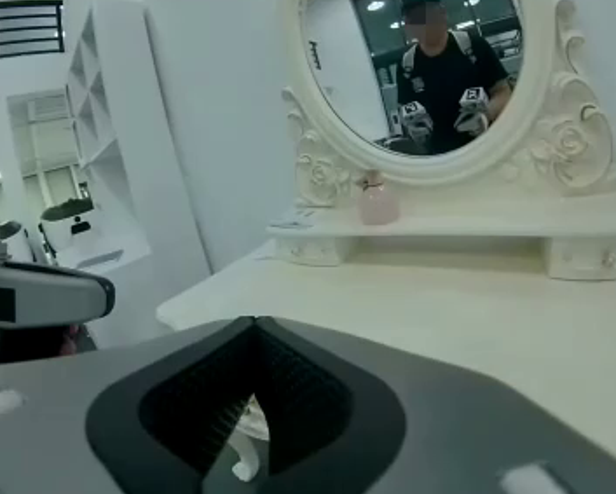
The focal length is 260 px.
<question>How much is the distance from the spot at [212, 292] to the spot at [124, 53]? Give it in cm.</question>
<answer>About 105.4 centimetres.</answer>
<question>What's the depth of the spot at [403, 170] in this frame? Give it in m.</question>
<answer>About 0.513 metres from the camera.</answer>
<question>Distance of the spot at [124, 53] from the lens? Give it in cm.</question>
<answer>I'd say 74.0 centimetres.</answer>
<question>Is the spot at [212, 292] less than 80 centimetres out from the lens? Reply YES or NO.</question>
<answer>YES</answer>
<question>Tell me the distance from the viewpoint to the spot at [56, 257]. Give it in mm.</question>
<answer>Estimated at 1173 millimetres.</answer>
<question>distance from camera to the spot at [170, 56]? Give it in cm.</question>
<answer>Close to 79.8 centimetres.</answer>
